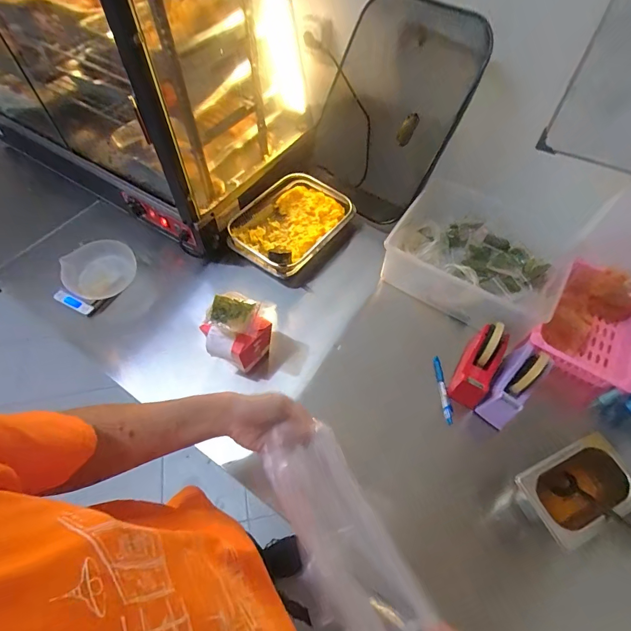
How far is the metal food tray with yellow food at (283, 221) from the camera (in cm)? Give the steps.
Edges: (252, 264), (330, 186)
Actual span ≈ 27.8 cm
Span in pixels = sqrt((330 - 252)^2 + (264 - 186)^2) = 110 px
Focal length ≈ 380 px
Distance from the camera = focal length * actual span / span in pixels = 380 * 27.8 / 110 = 96.0 cm
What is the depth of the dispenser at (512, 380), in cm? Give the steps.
Edges: (537, 349), (487, 423)
Actual span ≈ 16.7 cm
Span in pixels = sqrt((537 - 487)^2 + (423 - 349)^2) = 89 px
Distance from the camera = focal length * actual span / span in pixels = 380 * 16.7 / 89 = 71.3 cm
